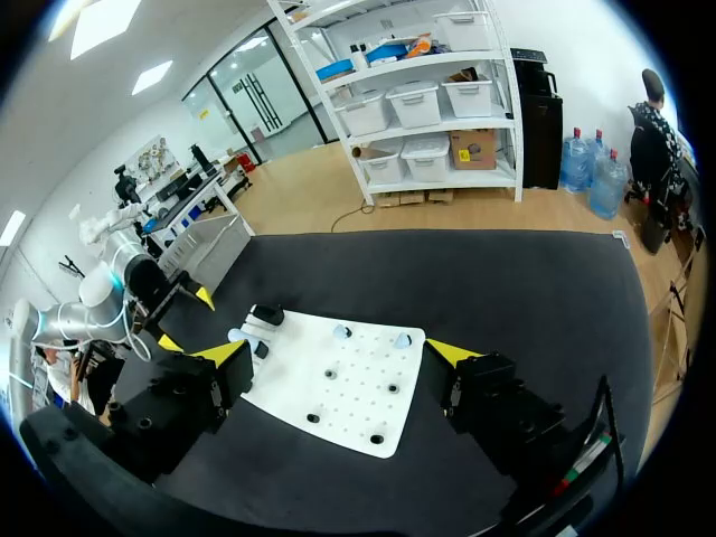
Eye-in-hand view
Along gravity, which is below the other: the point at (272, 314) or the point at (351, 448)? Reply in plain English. It's the point at (351, 448).
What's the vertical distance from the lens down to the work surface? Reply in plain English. It's 27 cm up.
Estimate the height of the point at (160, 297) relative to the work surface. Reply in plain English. Its height is 14 cm.
